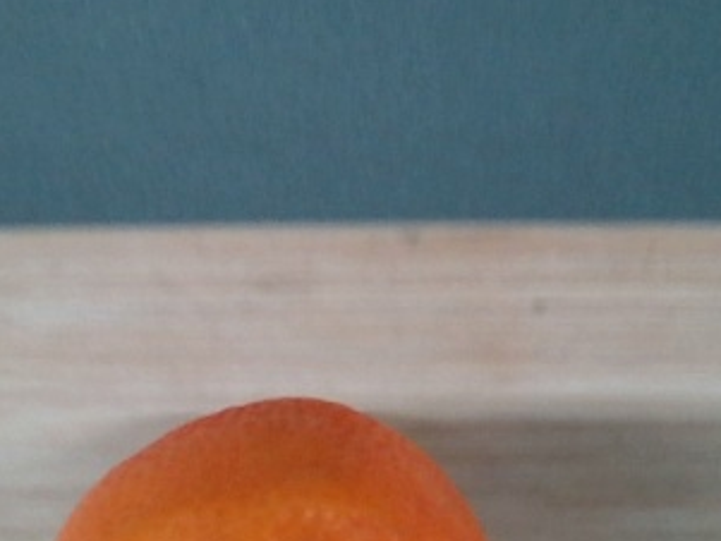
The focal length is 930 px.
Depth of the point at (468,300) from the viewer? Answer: Roughly 0.174m
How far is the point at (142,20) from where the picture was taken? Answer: Roughly 0.184m
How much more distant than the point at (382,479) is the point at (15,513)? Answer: Roughly 0.053m
